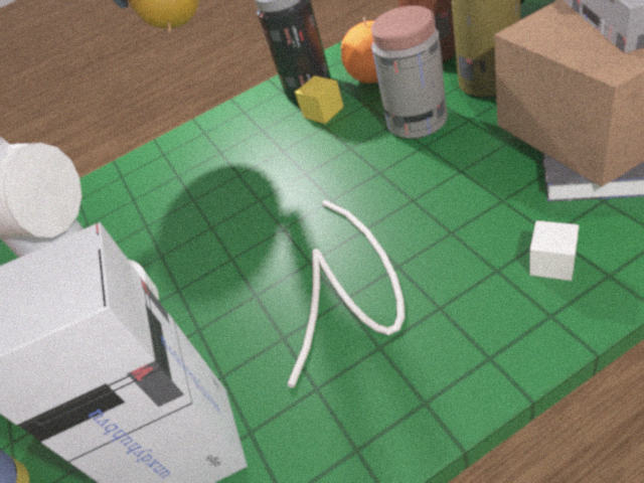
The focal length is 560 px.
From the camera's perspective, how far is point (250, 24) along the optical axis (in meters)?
2.747

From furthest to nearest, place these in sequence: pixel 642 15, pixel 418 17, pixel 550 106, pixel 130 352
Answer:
pixel 418 17
pixel 550 106
pixel 642 15
pixel 130 352

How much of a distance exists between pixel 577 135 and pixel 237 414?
0.348 metres

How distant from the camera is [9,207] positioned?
0.376 m

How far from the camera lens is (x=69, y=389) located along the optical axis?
286 mm

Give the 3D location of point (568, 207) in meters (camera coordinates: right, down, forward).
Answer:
(0.212, -0.029, 0.482)

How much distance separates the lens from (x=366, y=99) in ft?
2.210

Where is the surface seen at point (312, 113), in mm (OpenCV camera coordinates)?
(-11, -152, 663)

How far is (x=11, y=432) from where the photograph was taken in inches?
18.39

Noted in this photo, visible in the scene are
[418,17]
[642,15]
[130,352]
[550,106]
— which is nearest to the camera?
[130,352]

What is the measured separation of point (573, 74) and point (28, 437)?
51.8cm

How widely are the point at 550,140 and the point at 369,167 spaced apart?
0.178 m

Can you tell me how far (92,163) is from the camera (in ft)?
7.287

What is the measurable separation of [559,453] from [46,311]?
105.1 cm

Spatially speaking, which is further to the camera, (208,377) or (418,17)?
(418,17)

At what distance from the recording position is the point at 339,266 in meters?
0.502

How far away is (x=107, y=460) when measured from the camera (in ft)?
1.094

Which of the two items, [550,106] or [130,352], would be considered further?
[550,106]

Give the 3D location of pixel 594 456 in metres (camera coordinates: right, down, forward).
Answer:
(0.507, 0.400, 1.044)

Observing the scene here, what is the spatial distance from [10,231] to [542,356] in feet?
1.269

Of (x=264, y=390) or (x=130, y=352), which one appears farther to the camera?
(x=264, y=390)

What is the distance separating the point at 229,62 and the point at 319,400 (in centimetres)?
233.3

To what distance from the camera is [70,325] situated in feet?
0.853
